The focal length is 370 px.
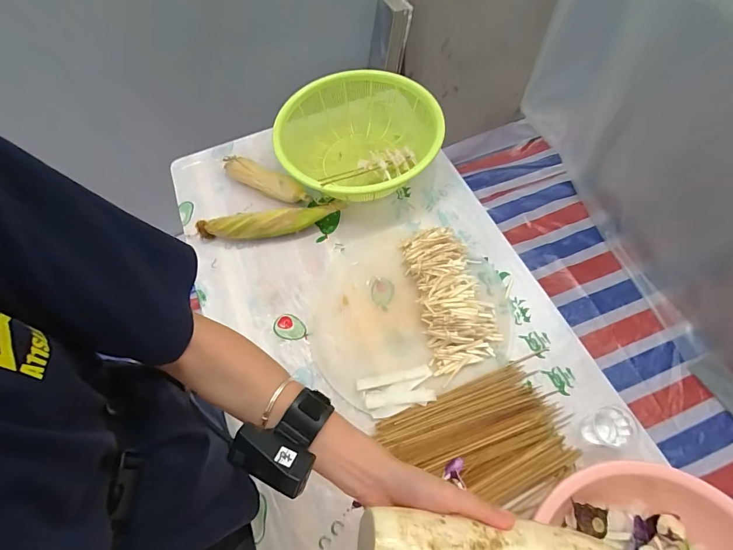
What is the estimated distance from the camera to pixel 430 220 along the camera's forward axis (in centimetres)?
73.3

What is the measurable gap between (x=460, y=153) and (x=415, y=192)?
1.09 metres

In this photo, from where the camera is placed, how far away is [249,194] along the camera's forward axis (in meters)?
0.77

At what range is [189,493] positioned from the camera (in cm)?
37.6

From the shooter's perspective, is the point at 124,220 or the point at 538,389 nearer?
the point at 124,220

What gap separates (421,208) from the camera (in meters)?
0.74

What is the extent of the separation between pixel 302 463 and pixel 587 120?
1.73m

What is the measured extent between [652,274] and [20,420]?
1.71 m

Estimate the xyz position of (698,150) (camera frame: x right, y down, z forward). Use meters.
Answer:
(1.110, -0.414, 1.246)

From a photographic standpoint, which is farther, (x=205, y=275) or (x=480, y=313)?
(x=205, y=275)

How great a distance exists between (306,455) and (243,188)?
1.976ft

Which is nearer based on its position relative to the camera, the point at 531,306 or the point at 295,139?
the point at 531,306

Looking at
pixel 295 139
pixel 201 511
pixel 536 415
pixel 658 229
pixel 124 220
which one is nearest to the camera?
pixel 124 220

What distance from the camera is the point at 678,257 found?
52.03 inches

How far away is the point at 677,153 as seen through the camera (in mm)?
1293

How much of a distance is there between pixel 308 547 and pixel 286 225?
0.51 m

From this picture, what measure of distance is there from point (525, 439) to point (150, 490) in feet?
1.57

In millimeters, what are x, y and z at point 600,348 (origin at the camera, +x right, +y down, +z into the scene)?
(797, 251, 1268)

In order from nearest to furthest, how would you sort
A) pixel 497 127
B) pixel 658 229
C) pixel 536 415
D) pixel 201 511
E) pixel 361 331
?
pixel 201 511
pixel 536 415
pixel 361 331
pixel 658 229
pixel 497 127

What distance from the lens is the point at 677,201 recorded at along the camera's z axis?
1.32 m

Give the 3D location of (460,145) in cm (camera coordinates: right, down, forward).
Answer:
(43.7, -60.2, 172.8)

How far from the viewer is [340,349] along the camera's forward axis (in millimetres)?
631

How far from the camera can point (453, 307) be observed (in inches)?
23.85
